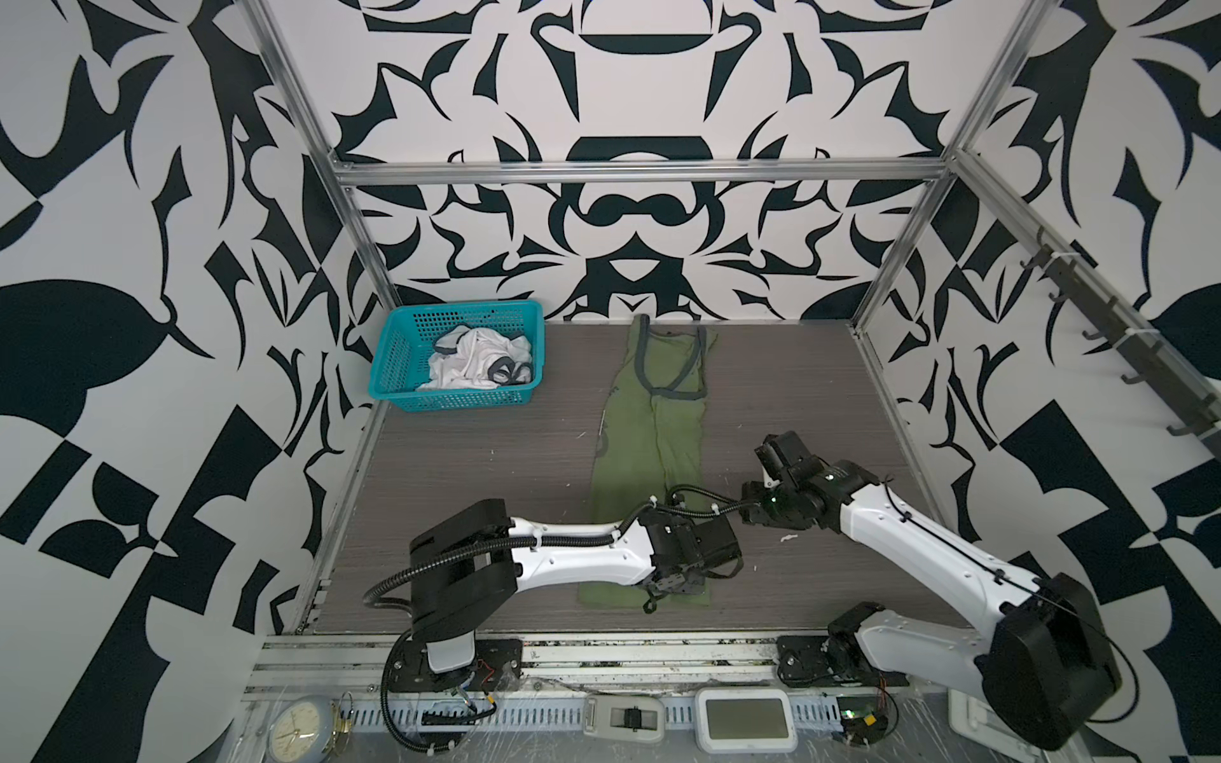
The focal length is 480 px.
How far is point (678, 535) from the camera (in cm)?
62.8
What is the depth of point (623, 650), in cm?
77.6
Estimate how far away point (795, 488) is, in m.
0.654
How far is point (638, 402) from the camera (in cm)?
107.0
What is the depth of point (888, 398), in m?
1.149
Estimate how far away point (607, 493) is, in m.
0.926
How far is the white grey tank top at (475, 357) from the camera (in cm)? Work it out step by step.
Opposite edges: (475, 324), (475, 390)
True size ~ 13.9 cm
Apparent size = 390 - 324 = 66 px
Distance from the camera = focal length * true size / apparent size = 480 * 13.9 / 66 = 101.1 cm
